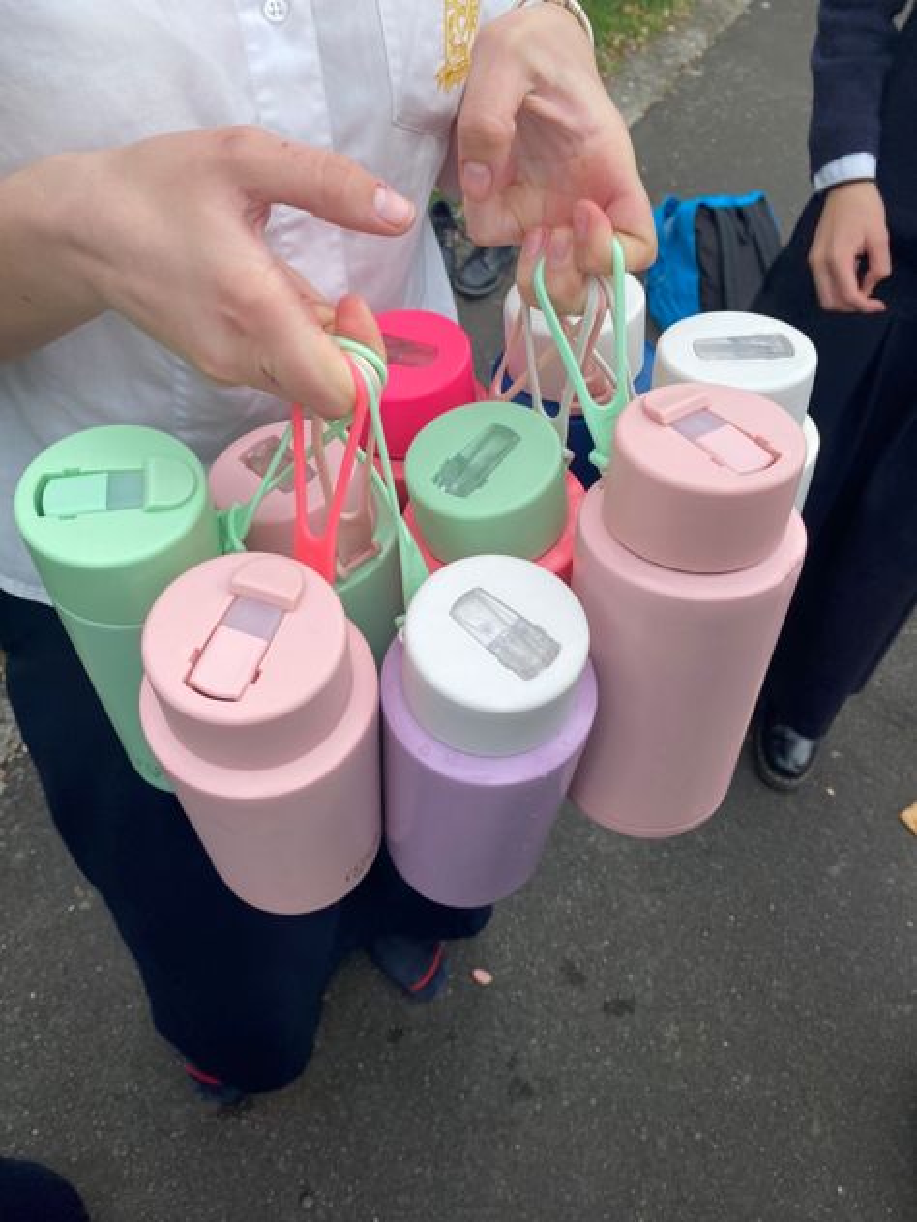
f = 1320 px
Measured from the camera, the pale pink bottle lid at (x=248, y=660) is 21 in away.
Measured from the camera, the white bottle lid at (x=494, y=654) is 22 in away.
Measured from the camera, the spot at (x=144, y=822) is 29 in away.
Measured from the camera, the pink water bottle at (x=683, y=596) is 22 in away.
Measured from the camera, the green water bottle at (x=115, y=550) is 22 in away.
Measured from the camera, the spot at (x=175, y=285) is 21 in away.
